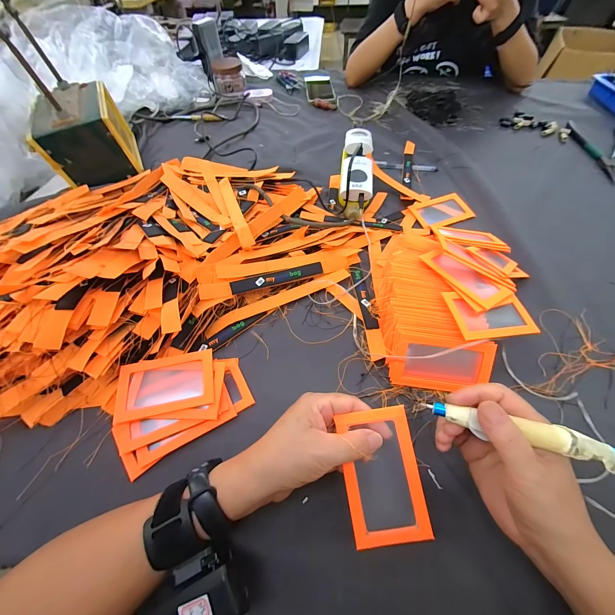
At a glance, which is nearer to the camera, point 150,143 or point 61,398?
point 61,398

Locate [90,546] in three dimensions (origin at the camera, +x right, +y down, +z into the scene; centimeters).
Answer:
(-16.0, 17.6, 19.4)

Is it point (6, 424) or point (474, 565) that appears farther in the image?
point (6, 424)

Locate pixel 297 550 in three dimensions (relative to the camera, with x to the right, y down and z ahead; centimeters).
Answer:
(-0.9, 21.7, 23.6)

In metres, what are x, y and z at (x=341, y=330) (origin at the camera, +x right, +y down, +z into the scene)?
(0.046, 0.031, 0.359)

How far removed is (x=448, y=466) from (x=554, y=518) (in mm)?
93

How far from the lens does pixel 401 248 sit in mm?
376

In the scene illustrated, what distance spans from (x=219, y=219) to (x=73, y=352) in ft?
0.879

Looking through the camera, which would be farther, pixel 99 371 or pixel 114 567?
pixel 99 371

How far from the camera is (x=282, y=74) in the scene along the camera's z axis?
814 mm

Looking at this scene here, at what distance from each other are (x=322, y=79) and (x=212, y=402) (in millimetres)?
923

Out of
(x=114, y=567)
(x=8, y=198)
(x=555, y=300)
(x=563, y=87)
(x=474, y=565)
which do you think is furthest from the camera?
(x=563, y=87)

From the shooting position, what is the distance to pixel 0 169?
492 millimetres

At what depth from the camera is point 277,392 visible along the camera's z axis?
318 millimetres

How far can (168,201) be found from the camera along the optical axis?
0.475 m

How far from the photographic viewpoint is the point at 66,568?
0.183m

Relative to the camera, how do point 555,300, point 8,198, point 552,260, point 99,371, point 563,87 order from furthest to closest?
1. point 563,87
2. point 8,198
3. point 552,260
4. point 555,300
5. point 99,371

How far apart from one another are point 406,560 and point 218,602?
160 millimetres

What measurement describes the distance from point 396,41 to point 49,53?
2.448 ft

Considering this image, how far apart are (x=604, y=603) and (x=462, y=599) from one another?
0.307 ft

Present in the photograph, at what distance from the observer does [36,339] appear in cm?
26.1

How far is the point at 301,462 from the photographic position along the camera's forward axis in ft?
0.686

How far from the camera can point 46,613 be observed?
17.1 cm
